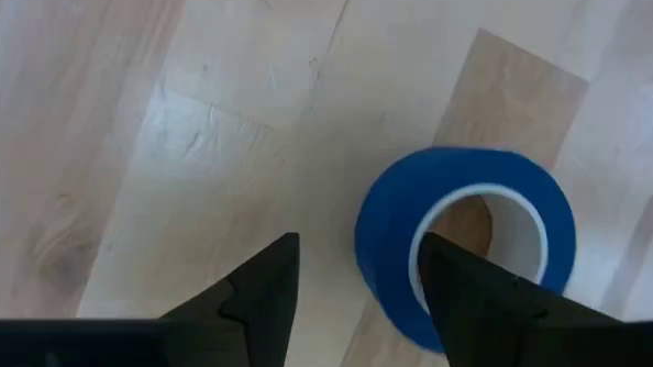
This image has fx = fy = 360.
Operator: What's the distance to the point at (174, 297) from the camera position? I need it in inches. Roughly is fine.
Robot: 4
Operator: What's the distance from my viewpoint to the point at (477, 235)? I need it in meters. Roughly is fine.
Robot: 0.12
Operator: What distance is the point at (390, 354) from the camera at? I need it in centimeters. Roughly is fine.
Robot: 13
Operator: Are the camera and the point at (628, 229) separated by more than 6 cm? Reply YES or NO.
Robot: YES
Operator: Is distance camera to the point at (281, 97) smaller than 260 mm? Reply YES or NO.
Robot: YES
